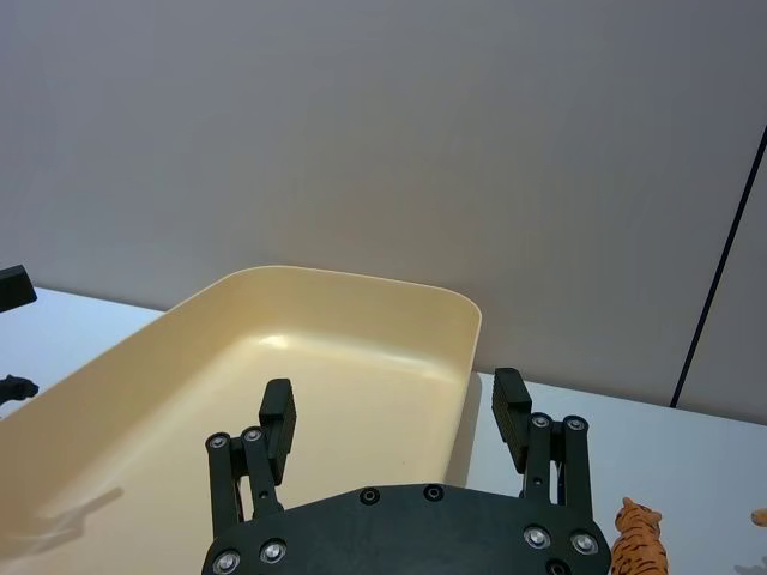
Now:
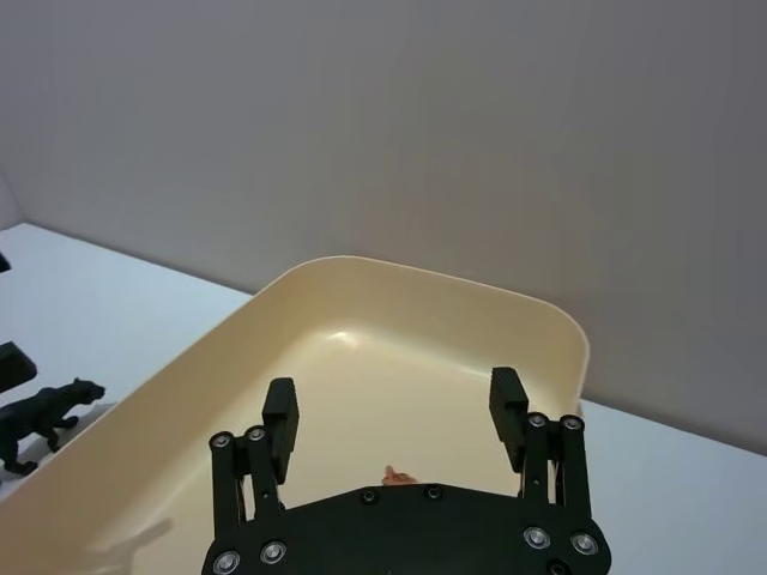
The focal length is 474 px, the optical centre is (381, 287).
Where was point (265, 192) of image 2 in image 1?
[206, 213]
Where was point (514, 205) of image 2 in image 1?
[420, 213]
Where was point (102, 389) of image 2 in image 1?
[35, 387]
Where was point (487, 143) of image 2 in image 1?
[399, 165]
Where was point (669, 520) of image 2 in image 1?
hidden
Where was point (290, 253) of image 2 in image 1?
[225, 270]
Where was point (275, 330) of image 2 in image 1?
[214, 329]
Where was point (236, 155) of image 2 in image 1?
[182, 179]
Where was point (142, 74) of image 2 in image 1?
[96, 107]
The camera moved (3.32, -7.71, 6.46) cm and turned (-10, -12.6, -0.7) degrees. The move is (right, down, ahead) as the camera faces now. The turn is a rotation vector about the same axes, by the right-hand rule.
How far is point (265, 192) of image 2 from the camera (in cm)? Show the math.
Match in image 1: (206, 213)
Lens distortion: small
With the camera's turn undone = (206, 213) rotated by (10, 12.6, 0.7) degrees = (314, 130)
Parallax in y = 130 − 192 = -62 px
Pixels from centre = 130 − 287 = -157 px
Depth = (focal length × move down − pixels from centre × move ahead) ÷ parallax = (474 × (-7.71) − (-157) × 6.46) ÷ (-62) = (-3654.54 − (-1014.22)) ÷ (-62) = -2640.32 ÷ (-62) = 42.6 cm
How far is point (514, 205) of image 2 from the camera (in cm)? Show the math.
Match in image 1: (420, 213)
Lens distortion: small
With the camera's turn undone = (420, 213) rotated by (10, 12.6, 0.7) degrees = (535, 120)
Parallax in y = 120 − 205 = -85 px
Pixels from centre = 120 − 287 = -167 px
Depth = (focal length × move down − pixels from centre × move ahead) ÷ parallax = (474 × (-7.71) − (-167) × 6.46) ÷ (-85) = (-3654.54 − (-1078.82)) ÷ (-85) = -2575.72 ÷ (-85) = 30.3 cm
